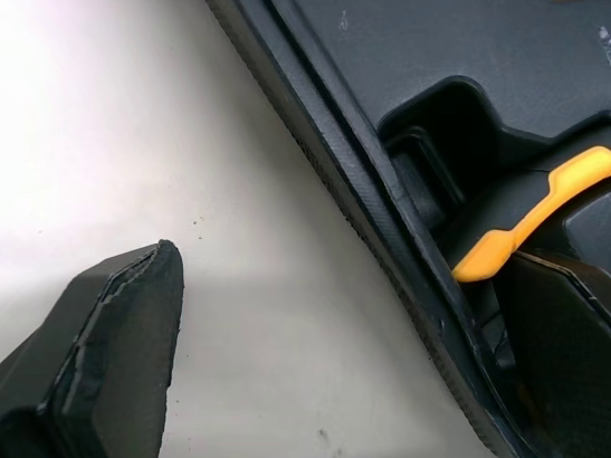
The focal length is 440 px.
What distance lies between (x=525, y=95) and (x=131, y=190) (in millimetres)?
87

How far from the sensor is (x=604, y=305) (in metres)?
0.064

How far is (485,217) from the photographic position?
0.285 feet

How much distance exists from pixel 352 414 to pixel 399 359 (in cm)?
1.7

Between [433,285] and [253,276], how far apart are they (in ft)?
0.137

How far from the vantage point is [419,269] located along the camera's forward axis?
0.079 meters

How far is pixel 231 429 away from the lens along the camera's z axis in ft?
0.318

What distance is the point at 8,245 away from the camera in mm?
94

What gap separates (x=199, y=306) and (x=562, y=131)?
86 millimetres

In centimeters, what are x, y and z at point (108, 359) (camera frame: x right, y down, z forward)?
(-2.8, 1.8, 6.1)

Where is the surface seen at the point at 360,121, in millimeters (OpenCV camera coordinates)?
(9, -19, 77)

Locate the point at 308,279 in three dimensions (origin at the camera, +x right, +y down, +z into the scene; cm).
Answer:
(0.1, 1.2, 10.2)

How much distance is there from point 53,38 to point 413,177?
0.089 meters

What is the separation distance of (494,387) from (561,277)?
0.025 m

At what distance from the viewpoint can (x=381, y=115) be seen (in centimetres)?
8.3

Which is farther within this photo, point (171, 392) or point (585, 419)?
point (171, 392)

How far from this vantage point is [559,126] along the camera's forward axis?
0.292 ft

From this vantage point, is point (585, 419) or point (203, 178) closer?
point (585, 419)

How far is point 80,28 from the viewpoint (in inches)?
3.97

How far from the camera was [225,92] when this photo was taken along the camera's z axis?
0.103 meters
